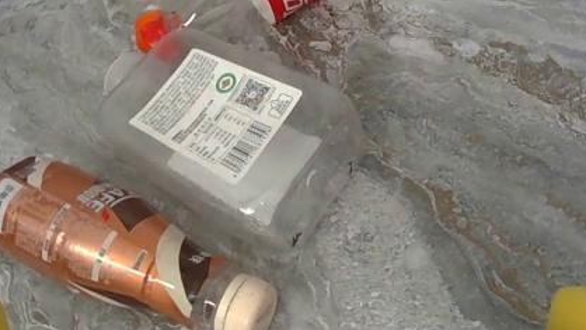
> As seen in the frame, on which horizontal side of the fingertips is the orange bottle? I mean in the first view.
Left
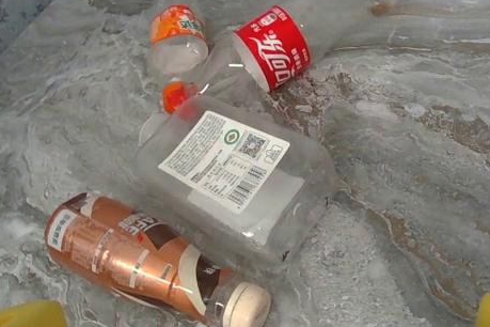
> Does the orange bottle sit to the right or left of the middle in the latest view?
Left
